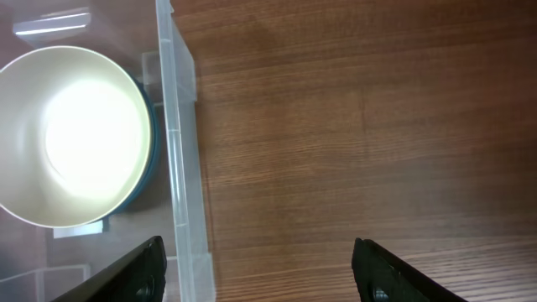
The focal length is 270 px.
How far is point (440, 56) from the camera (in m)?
0.36
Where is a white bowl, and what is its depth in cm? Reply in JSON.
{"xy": [75, 120], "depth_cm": 35.3}
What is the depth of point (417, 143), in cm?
34.9
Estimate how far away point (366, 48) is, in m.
0.36
